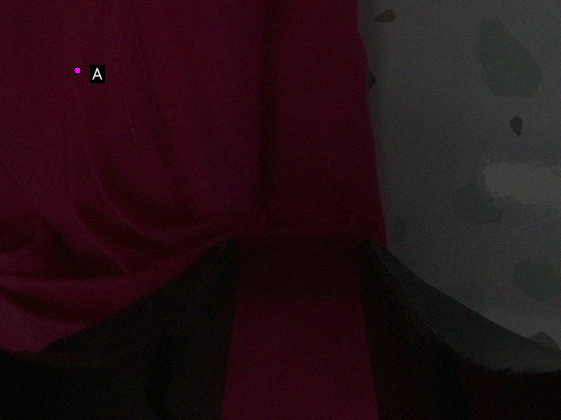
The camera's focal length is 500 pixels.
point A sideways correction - Left: 60 mm
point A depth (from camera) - 135 mm
